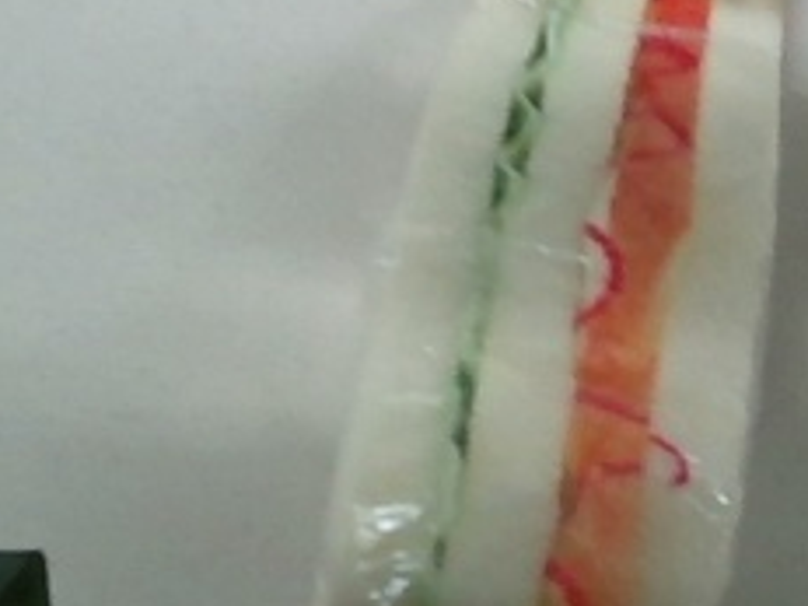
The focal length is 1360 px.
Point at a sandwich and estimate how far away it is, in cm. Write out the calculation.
Pixel: (543, 492)
Opposite edges: (348, 435), (744, 487)
Span in the image = sqrt((744 - 348)^2 + (487 - 435)^2) = 399 px
Actual span: about 4.9 cm
Distance = focal length * actual span / span in the image = 1360 * 4.9 / 399 = 16.7 cm
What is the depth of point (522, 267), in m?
0.174
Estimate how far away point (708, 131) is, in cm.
18.7
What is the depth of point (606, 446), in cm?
16.5
